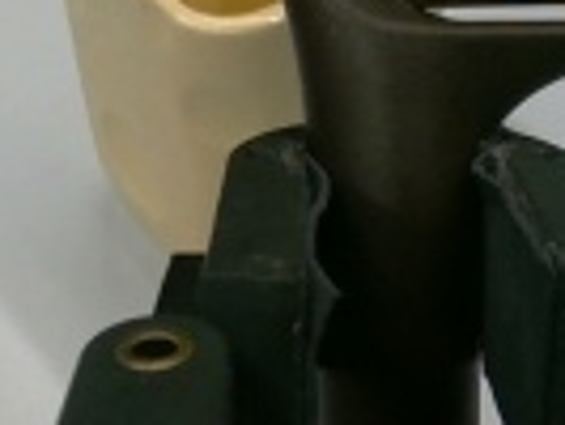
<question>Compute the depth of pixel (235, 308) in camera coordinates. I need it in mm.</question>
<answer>Roughly 75mm from the viewpoint.</answer>
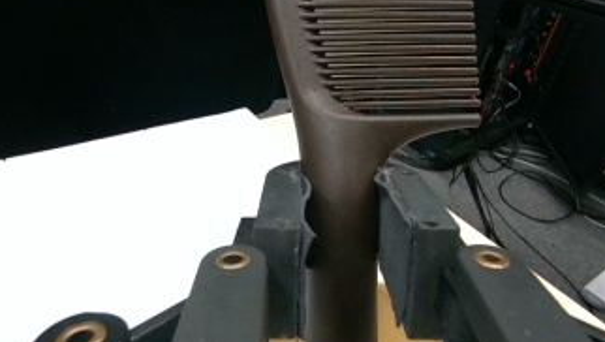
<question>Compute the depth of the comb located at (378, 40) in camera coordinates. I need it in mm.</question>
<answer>Roughly 95mm from the viewpoint.</answer>
